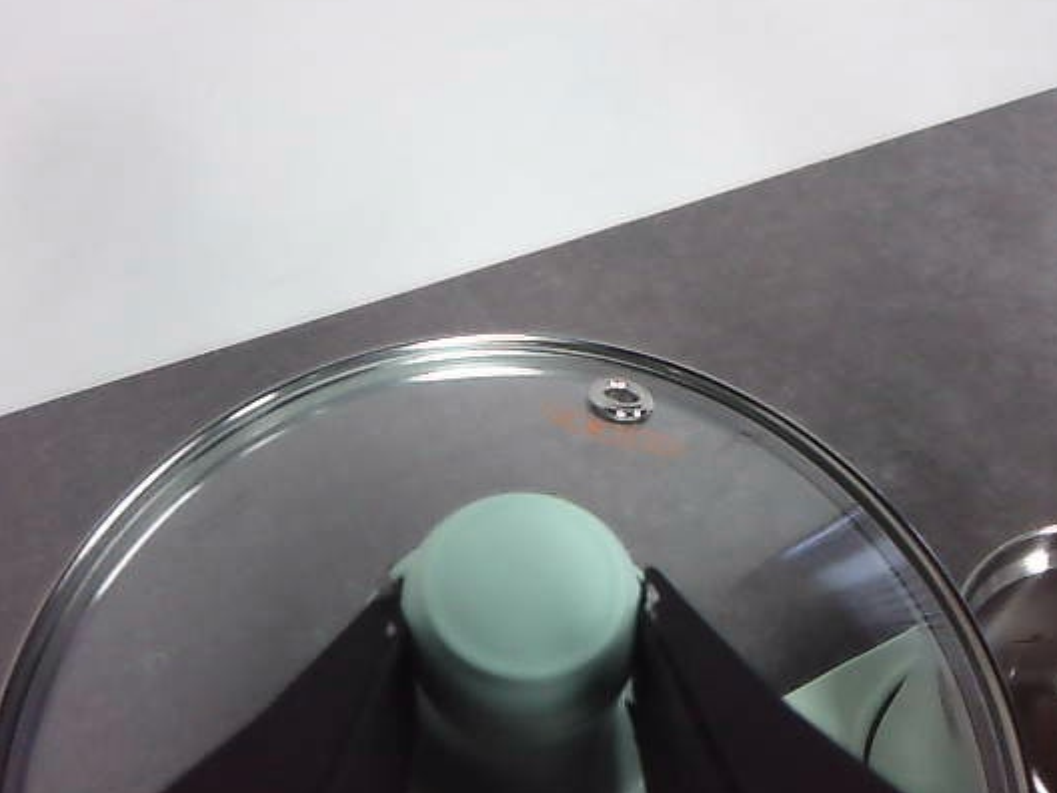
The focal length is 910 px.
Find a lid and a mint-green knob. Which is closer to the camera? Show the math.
Lid: at (253, 545), depth ≈ 15.6 cm
Mint-green knob: at (519, 587), depth ≈ 10.9 cm
Comparison: 10.9 < 15.6
Closer to the camera: mint-green knob
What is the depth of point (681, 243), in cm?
69.0
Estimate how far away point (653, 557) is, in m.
0.16
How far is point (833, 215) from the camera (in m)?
0.72
